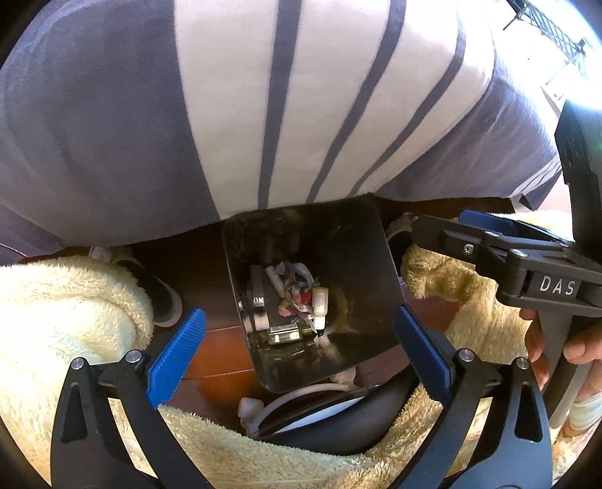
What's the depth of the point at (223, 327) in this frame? Approximately 40.1 centimeters.
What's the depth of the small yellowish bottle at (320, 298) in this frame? Approximately 43.1 centimeters.
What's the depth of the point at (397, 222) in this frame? Approximately 52.1 centimeters.
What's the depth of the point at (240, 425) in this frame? Approximately 34.9 centimeters.
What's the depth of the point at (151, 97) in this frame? Approximately 7.8 centimeters.
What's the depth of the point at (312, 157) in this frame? Approximately 17.1 centimeters.
